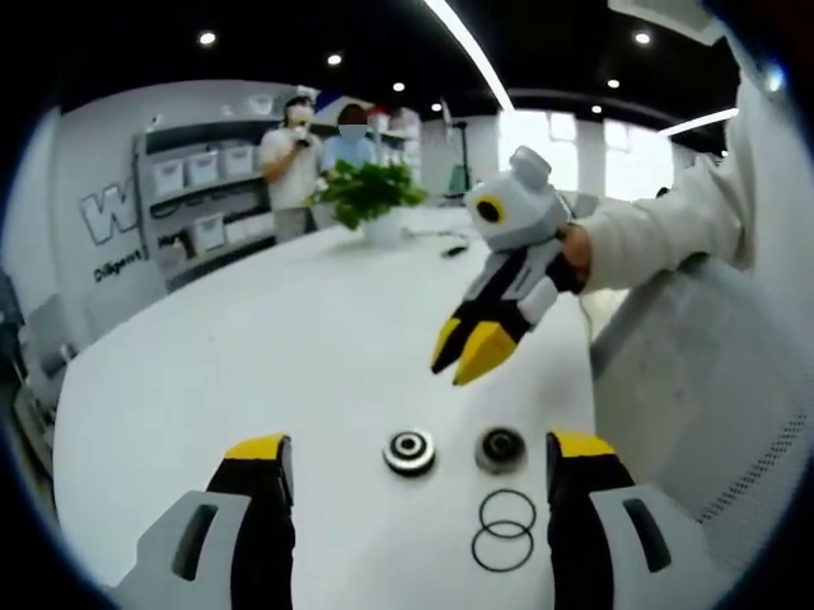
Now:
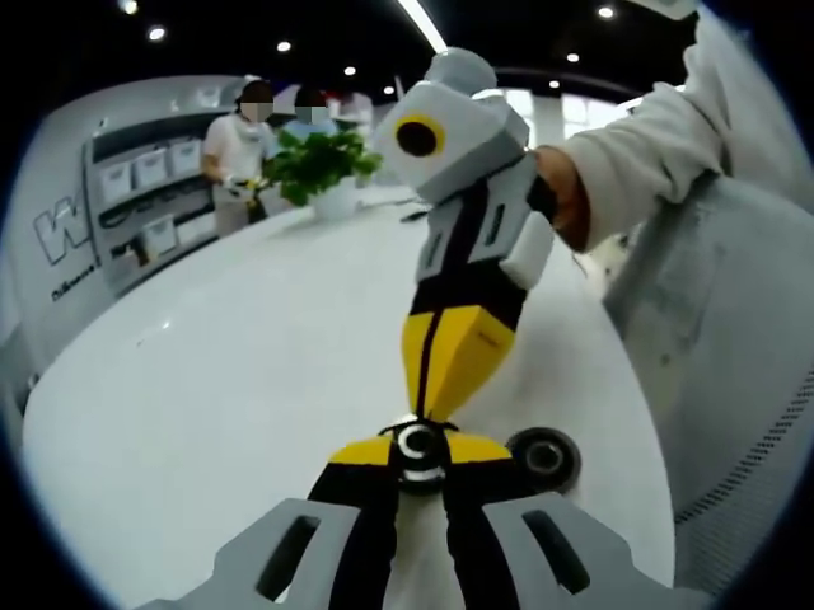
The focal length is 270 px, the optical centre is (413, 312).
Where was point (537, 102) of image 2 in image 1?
[580, 126]
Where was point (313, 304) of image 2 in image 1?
[366, 327]
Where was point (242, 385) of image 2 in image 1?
[313, 382]
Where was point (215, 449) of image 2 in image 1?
[294, 422]
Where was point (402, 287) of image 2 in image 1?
[435, 321]
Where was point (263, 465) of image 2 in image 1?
[331, 433]
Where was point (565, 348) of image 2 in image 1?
[543, 380]
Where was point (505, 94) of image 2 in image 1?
[550, 117]
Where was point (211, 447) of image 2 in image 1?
[291, 421]
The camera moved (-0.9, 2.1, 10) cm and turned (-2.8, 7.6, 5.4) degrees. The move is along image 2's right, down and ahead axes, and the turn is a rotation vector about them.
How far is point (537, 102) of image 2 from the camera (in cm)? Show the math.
Same point in image 1: (580, 126)
Lens distortion: too large to triangulate
Depth ≈ 347.6 cm
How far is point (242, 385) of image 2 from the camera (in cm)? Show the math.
Same point in image 1: (313, 382)
Lens distortion: too large to triangulate
Depth ≈ 18.5 cm
